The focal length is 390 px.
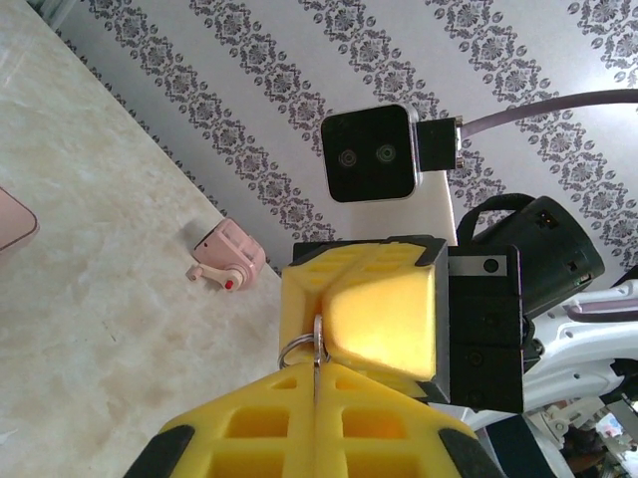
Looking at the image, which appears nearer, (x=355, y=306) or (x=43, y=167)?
(x=355, y=306)

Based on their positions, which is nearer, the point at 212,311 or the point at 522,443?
the point at 212,311

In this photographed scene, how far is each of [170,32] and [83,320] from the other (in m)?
0.512

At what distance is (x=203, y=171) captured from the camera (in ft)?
2.321

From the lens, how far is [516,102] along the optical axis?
22.70 inches

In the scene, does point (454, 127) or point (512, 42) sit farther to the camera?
point (512, 42)

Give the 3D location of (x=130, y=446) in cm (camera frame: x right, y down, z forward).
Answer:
(-14.5, 16.2, 30.8)

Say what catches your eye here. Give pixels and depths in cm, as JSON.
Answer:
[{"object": "thin silvery key", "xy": [319, 344], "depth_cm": 10.2}]

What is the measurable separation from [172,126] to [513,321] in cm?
67.0

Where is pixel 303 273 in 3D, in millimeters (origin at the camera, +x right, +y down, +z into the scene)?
(-3, 10, 129)

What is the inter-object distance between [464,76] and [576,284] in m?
0.457

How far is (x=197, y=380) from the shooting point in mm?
400

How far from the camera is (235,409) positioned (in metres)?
0.070

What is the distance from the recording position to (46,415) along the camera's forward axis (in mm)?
276

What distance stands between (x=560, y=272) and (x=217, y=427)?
8.46 inches

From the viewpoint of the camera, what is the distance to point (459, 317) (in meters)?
0.166

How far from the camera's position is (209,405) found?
0.233 ft

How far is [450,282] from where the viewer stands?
0.174m
